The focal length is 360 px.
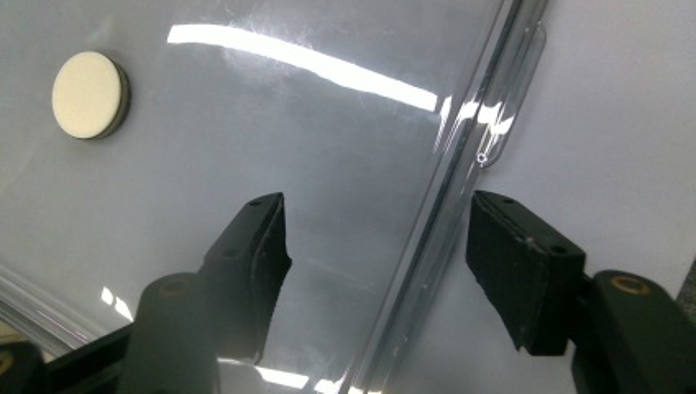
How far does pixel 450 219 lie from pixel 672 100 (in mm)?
64

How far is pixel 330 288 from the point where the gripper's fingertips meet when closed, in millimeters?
29

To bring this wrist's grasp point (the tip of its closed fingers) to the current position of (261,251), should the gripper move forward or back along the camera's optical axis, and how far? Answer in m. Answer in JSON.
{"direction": "back", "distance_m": 0.039}

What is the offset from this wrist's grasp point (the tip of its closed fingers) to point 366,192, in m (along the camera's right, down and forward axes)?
(-0.003, -0.008, 0.003)

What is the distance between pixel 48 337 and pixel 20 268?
0.032m

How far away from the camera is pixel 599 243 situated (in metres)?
0.098

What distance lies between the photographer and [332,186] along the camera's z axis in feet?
0.390

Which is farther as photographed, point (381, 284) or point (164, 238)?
point (164, 238)

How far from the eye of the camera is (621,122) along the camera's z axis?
0.310ft

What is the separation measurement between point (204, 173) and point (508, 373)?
12.0cm

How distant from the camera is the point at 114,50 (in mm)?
142

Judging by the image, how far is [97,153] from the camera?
0.469ft

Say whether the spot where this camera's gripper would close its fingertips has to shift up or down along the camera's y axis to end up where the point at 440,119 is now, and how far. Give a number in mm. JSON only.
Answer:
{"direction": "up", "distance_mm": 30}

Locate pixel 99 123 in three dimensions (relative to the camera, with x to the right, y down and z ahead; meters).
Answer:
(-0.097, -0.028, 0.139)

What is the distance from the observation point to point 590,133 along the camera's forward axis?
97 mm

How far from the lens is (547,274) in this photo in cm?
6.3

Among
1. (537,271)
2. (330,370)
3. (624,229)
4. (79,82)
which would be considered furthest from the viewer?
(79,82)

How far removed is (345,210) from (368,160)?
0.018 meters

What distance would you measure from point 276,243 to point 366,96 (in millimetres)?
59

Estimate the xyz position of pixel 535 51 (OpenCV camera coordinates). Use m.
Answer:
(0.053, -0.041, 0.100)

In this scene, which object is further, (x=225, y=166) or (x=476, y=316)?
(x=225, y=166)

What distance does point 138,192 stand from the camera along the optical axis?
13.8 cm

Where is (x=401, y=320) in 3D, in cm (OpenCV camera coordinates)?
(1.7, 3.9, 11.3)

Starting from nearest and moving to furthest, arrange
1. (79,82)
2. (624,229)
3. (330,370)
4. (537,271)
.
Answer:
(537,271) → (624,229) → (330,370) → (79,82)

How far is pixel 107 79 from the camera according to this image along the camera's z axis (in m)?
0.138

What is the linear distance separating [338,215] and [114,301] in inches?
3.91

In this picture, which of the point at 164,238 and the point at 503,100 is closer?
the point at 503,100
